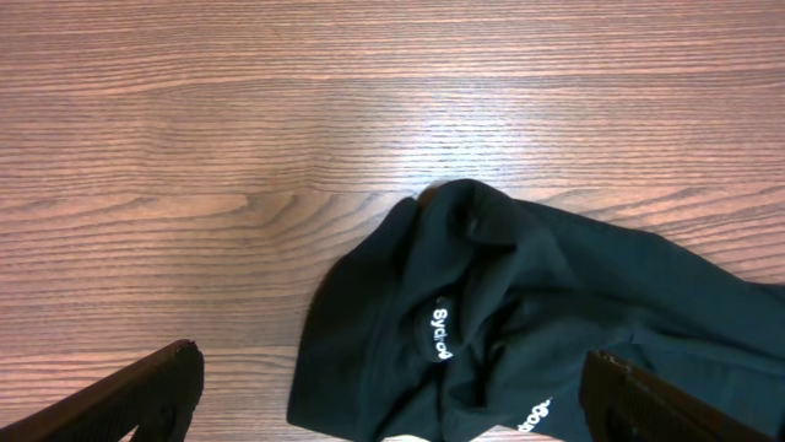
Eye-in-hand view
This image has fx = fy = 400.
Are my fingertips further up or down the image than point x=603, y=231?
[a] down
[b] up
a
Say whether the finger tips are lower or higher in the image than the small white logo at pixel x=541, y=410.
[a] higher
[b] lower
a
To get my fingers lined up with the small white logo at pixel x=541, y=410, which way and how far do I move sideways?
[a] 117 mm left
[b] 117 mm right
b
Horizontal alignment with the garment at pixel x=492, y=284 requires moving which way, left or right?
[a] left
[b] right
b
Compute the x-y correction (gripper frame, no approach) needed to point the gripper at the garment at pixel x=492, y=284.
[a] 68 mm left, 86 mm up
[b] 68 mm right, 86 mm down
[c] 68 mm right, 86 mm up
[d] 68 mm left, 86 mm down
b
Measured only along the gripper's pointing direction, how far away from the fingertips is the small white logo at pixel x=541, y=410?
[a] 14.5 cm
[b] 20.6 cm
a
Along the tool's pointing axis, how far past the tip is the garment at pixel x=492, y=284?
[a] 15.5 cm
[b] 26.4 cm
a
